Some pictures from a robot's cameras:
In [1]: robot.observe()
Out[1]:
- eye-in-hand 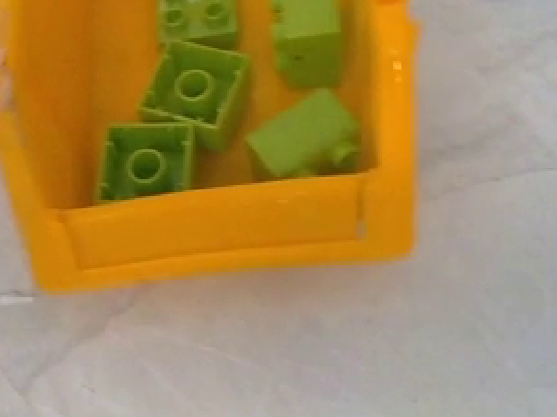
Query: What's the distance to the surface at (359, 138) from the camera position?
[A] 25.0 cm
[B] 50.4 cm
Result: A
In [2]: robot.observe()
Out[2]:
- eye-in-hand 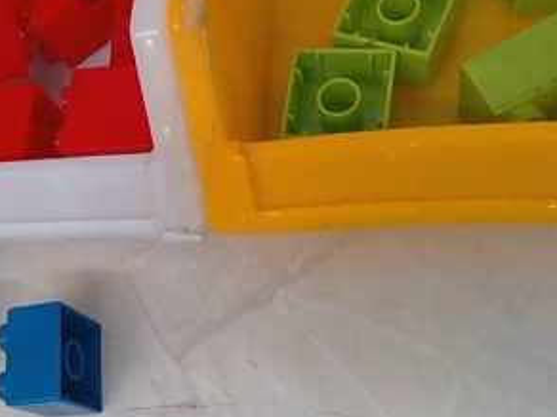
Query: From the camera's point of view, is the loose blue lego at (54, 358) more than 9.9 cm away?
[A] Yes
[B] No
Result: A
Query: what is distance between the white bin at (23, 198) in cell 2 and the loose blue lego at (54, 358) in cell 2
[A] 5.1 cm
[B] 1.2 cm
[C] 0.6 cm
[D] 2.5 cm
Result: A
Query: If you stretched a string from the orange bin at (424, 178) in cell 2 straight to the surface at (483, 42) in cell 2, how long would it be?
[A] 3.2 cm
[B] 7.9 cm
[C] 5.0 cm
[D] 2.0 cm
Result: B
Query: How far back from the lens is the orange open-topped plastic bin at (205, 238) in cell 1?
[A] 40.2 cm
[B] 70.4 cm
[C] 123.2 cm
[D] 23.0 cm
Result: D
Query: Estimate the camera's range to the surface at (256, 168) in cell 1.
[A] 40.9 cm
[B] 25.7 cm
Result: B
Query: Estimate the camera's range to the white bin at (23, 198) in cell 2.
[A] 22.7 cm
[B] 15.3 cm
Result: A
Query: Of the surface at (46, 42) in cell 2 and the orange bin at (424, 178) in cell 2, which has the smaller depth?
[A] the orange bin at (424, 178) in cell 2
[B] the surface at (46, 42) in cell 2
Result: A
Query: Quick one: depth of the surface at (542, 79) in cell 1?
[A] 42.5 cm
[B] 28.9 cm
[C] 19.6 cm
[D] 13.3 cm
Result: B
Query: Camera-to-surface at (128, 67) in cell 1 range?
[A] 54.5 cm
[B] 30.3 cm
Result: B
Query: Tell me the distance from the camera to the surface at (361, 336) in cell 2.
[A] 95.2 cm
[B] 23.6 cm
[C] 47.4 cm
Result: B
